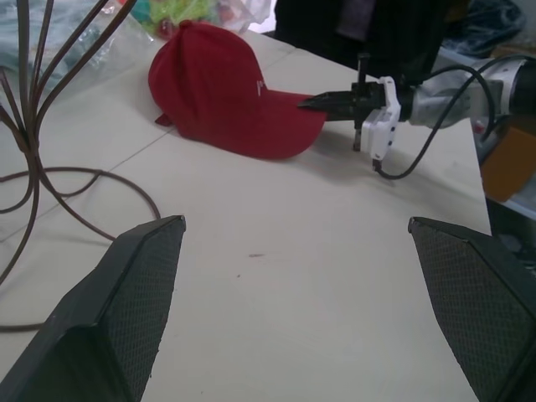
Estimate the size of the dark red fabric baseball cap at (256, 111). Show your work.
True span: about 21.8 cm
Edge pixels: (155, 56), (313, 142)
Span in the image = sqrt((313 - 155)^2 + (142 - 56)^2) = 180 px
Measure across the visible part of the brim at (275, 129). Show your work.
True span: about 7.0 cm
Edge pixels: (259, 116), (301, 152)
Span in the image = sqrt((301 - 259)^2 + (152 - 116)^2) = 55 px
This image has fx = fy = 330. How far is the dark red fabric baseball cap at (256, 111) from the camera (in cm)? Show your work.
Depth = focal length * true span / span in the image = 330 * 21.8 / 180 = 40.0 cm
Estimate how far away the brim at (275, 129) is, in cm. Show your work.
Depth = focal length * true span / span in the image = 330 * 7.0 / 55 = 42.0 cm
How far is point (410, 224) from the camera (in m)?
0.10
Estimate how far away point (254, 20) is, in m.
0.68
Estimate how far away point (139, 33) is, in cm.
52.8
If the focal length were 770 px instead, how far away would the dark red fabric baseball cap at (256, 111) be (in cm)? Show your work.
Depth = focal length * true span / span in the image = 770 * 21.8 / 180 = 93.3 cm
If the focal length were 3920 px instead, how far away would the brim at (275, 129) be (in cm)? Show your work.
Depth = focal length * true span / span in the image = 3920 * 7.0 / 55 = 498.9 cm
